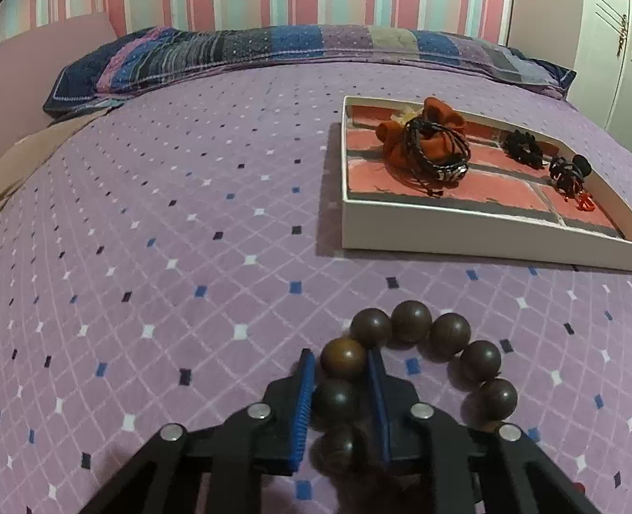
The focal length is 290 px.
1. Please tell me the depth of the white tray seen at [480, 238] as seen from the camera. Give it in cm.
15.6
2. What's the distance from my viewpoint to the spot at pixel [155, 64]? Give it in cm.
74.2
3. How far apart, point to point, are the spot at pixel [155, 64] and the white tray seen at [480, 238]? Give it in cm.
110.9
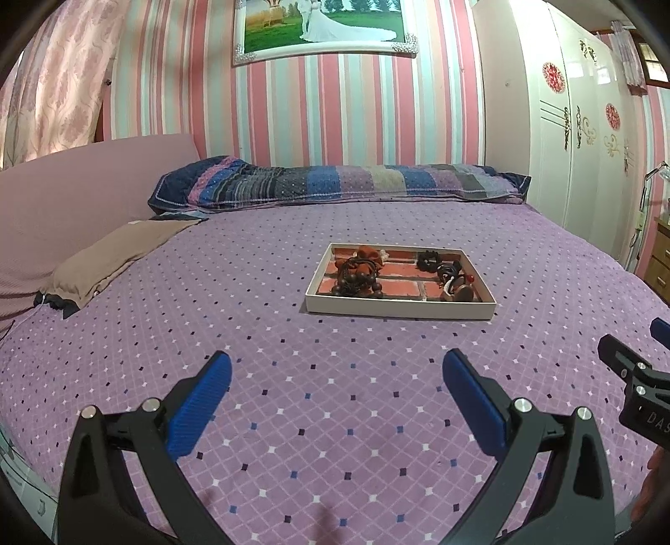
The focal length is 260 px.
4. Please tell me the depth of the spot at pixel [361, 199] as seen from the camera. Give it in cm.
119.4
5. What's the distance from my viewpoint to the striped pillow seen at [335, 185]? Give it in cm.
120.3
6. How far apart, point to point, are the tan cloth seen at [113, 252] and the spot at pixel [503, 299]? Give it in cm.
117.8
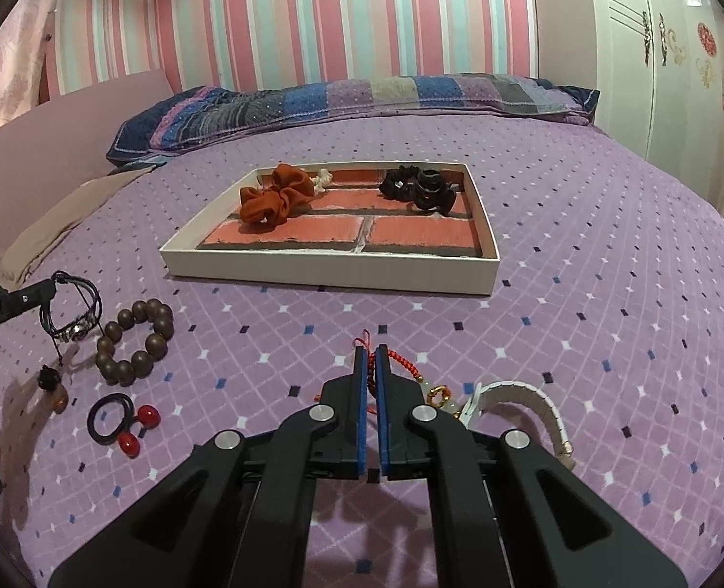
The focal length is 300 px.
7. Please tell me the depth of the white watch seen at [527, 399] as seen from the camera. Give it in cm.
13.3
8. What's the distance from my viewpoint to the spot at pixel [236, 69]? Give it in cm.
127.0
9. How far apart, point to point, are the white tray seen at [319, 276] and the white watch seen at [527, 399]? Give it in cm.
17.8
